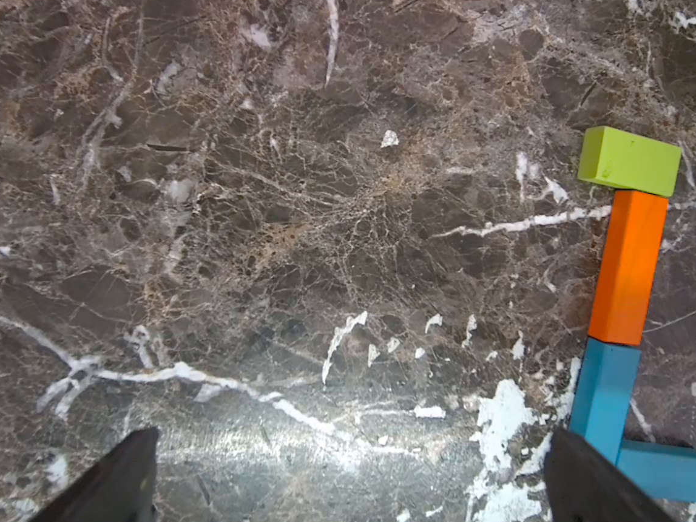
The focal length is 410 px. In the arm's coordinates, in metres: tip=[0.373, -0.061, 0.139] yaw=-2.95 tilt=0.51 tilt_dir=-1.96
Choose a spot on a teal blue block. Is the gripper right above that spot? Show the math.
Teal blue block: pixel (610, 367)
Spot straight below the gripper: (283, 314)
Offset right in the picture ~ 0.200 m
Offset up in the picture ~ -0.043 m
Picture right, in the arm's axes = (cos(yaw), sin(yaw)) = (cos(-2.95), sin(-2.95)) = (-0.982, -0.190)
Picture up, in the arm's axes = (-sin(yaw), cos(yaw)) = (0.190, -0.982)
Move = offset right * picture right + offset up * picture up = 0.200 * (-0.982, -0.190) + (-0.043) * (0.190, -0.982) = (-0.205, 0.004) m
Target = tip + move = (0.373, -0.061) + (-0.205, 0.004) = (0.168, -0.057) m
Distance to move = sqrt((-0.205)**2 + 0.004**2) = 0.205 m
Lined up (within 0.02 m)? 0.205 >= 0.02, so no
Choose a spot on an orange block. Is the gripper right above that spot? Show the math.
Orange block: pixel (638, 210)
Spot straight below the gripper: (283, 314)
Offset right in the picture ~ 0.215 m
Offset up in the picture ~ 0.049 m
Picture right, in the arm's axes = (cos(yaw), sin(yaw)) = (cos(-2.95), sin(-2.95)) = (-0.982, -0.190)
Picture up, in the arm's axes = (-sin(yaw), cos(yaw)) = (0.190, -0.982)
Move = offset right * picture right + offset up * picture up = 0.215 * (-0.982, -0.190) + 0.049 * (0.190, -0.982) = (-0.202, -0.089) m
Target = tip + move = (0.373, -0.061) + (-0.202, -0.089) = (0.171, -0.150) m
Distance to move = sqrt((-0.202)**2 + (-0.089)**2) = 0.221 m
Lined up (within 0.02 m)? 0.221 >= 0.02, so no
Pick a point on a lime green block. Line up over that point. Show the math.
Lime green block: pixel (626, 159)
Spot straight below the gripper: (283, 314)
Offset right in the picture ~ 0.204 m
Offset up in the picture ~ 0.079 m
Picture right, in the arm's axes = (cos(yaw), sin(yaw)) = (cos(-2.95), sin(-2.95)) = (-0.982, -0.190)
Picture up, in the arm's axes = (-sin(yaw), cos(yaw)) = (0.190, -0.982)
Move = offset right * picture right + offset up * picture up = 0.204 * (-0.982, -0.190) + 0.079 * (0.190, -0.982) = (-0.185, -0.116) m
Target = tip + move = (0.373, -0.061) + (-0.185, -0.116) = (0.188, -0.177) m
Distance to move = sqrt((-0.185)**2 + (-0.116)**2) = 0.218 m
Already lined up (within 0.02 m)? 0.218 >= 0.02, so no
